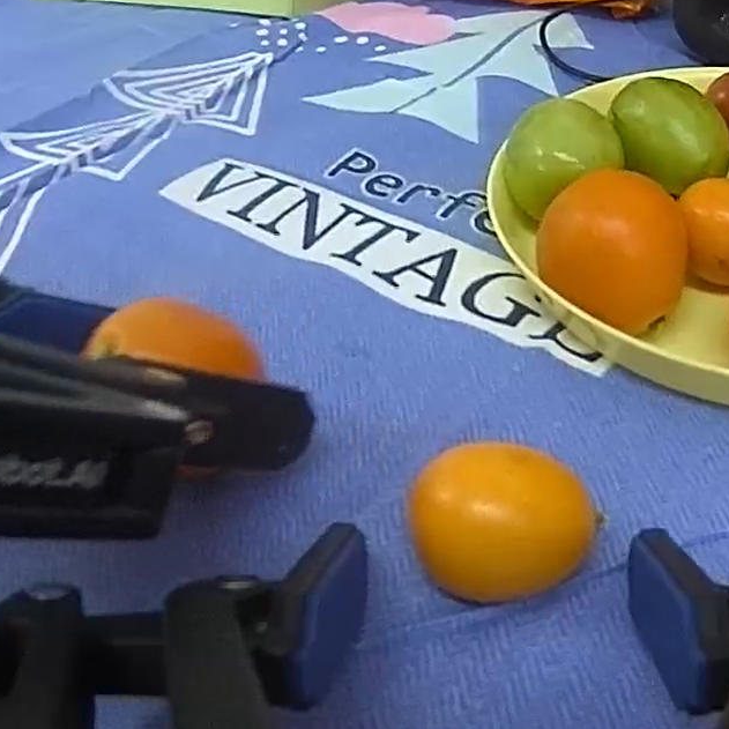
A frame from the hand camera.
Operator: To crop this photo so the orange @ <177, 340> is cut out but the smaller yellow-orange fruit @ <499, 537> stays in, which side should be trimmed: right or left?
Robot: Left.
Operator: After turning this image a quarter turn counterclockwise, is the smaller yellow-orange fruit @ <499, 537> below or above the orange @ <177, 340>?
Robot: Above.
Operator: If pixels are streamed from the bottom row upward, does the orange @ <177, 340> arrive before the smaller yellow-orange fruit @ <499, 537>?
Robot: No.
